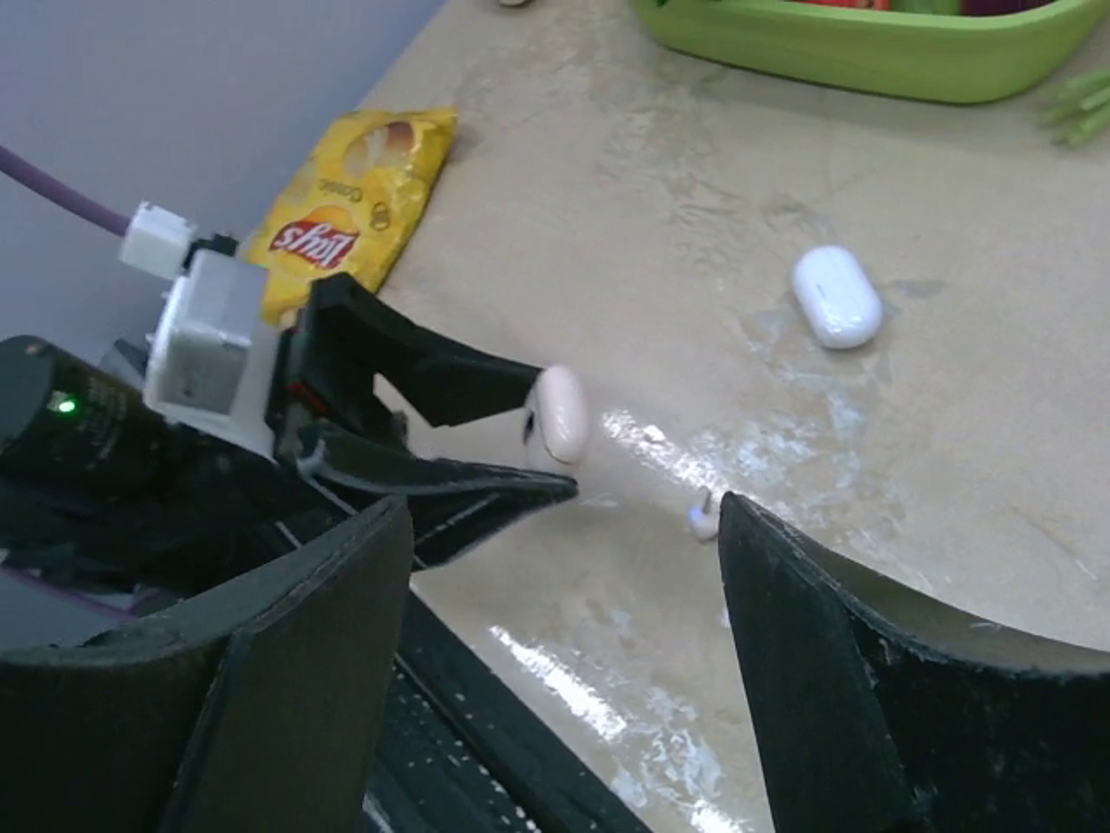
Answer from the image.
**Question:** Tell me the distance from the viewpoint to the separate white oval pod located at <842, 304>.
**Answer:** 15.1 in

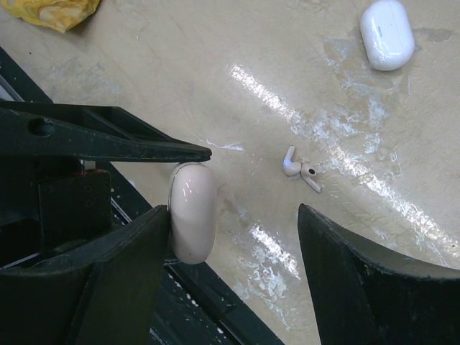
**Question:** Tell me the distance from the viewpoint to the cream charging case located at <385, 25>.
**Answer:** 10.1 in

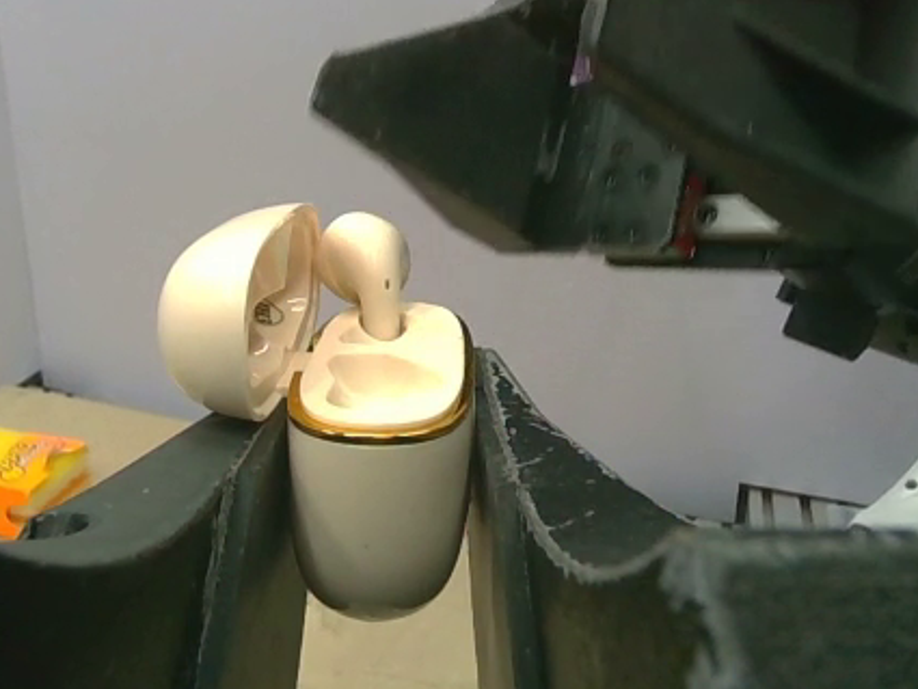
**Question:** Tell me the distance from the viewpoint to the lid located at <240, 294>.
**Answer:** 4.1 in

